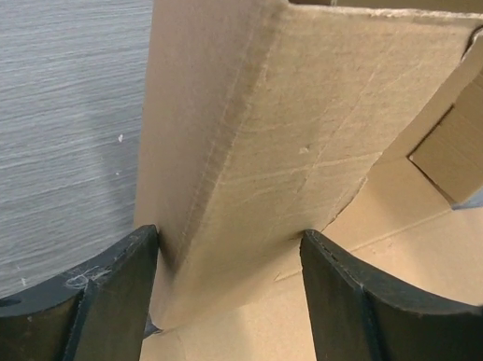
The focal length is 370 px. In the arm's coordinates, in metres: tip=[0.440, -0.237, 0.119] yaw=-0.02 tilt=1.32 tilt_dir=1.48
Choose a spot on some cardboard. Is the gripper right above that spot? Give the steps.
Cardboard: at (277, 98)
Where the gripper would land: (225, 232)
Offset right in the picture ≈ -0.010 m (measured in the arm's xy plane; from this camera angle, the point appears right of the landing spot)
Offset up in the picture ≈ 0.007 m
Picture right, in the arm's axes = (cos(yaw), sin(yaw)) = (cos(-0.02), sin(-0.02)) = (1.000, -0.020)
Picture up, in the arm's axes = (-sin(yaw), cos(yaw)) = (0.020, 1.000)
Move = offset right × picture right + offset up × picture up = -0.010 × (1.000, -0.020) + 0.007 × (0.020, 1.000) = (-0.010, 0.007) m
New position = tip + move = (0.440, -0.237) + (-0.010, 0.007) = (0.430, -0.230) m
Length of the move = √((-0.010)² + 0.007²) = 0.012 m
Lined up (within 0.02 m)? 0.012 < 0.02, so yes
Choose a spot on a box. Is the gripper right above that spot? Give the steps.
Box: at (317, 114)
Where the gripper would land: (225, 232)
Offset right in the picture ≈ 0.003 m
Offset up in the picture ≈ 0.009 m
Picture right, in the arm's axes = (cos(yaw), sin(yaw)) = (cos(-0.02), sin(-0.02)) = (1.000, -0.020)
Picture up, in the arm's axes = (-sin(yaw), cos(yaw)) = (0.020, 1.000)
Move = offset right × picture right + offset up × picture up = 0.003 × (1.000, -0.020) + 0.009 × (0.020, 1.000) = (0.003, 0.009) m
New position = tip + move = (0.440, -0.237) + (0.003, 0.009) = (0.443, -0.228) m
Length of the move = √(0.003² + 0.009²) = 0.009 m
Lined up (within 0.02 m)? 0.009 < 0.02, so yes
